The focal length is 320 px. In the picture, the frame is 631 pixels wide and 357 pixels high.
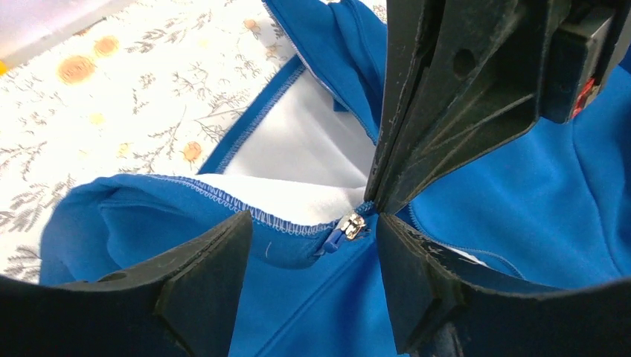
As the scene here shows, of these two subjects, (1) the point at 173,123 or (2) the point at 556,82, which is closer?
(2) the point at 556,82

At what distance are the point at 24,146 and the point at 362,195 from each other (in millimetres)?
345

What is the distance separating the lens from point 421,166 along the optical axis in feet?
0.46

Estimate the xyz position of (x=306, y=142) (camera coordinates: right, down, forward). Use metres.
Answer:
(-0.010, -0.040, 0.326)

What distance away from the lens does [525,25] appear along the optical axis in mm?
98

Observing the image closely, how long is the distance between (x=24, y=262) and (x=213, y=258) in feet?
0.96

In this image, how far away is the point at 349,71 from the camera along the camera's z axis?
0.32 m

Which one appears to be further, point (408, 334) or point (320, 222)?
point (320, 222)

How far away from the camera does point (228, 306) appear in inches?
4.48

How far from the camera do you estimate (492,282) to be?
7.0cm

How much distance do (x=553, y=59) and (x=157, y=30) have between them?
15.18 inches

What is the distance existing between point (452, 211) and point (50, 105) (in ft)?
1.36

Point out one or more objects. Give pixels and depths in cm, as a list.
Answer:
- silver zipper slider [350, 226]: 13.6 cm

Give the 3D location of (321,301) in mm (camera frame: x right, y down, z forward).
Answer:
(3, 102, 271)

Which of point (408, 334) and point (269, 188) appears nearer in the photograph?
point (408, 334)

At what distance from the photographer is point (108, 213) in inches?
8.72

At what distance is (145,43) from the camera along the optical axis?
353mm

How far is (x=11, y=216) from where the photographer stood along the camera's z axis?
0.952 ft
